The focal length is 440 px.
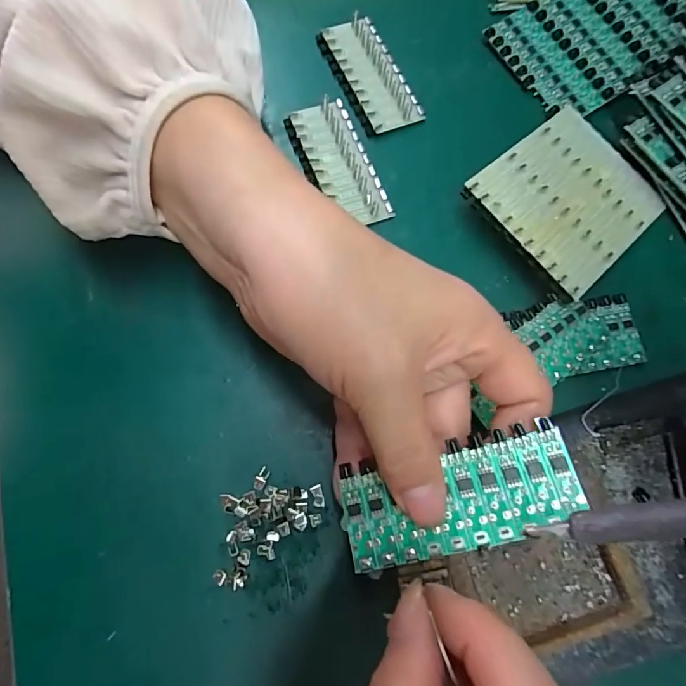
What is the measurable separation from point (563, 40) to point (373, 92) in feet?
0.397

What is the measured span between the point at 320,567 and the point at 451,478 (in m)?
0.081

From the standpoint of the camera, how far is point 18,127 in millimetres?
175

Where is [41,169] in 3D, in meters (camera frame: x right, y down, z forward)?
(-0.126, -0.072, 0.184)

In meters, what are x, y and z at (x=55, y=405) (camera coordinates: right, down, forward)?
(-0.144, 0.031, 0.222)

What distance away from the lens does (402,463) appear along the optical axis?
0.142 meters

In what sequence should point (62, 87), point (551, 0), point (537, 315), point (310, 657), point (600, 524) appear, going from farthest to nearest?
point (551, 0)
point (537, 315)
point (310, 657)
point (62, 87)
point (600, 524)

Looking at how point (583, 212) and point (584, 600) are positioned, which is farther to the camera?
point (583, 212)

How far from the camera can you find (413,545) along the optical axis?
0.500 ft

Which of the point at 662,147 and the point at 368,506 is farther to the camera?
the point at 662,147

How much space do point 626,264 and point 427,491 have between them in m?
0.174

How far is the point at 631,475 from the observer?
201 mm

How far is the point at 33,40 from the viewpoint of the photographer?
0.523ft

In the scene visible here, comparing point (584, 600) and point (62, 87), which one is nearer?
point (62, 87)

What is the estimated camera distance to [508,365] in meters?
0.155

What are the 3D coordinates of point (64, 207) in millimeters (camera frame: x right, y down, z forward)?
(-120, -58, 191)

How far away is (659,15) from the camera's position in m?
0.269

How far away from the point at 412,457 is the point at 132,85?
161 millimetres

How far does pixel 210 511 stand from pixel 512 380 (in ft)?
0.467

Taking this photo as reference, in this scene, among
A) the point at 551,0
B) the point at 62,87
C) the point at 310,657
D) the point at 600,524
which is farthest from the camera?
the point at 551,0

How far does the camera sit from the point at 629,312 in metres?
0.229

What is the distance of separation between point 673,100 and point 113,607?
0.359m

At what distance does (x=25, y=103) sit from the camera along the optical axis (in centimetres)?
16.6
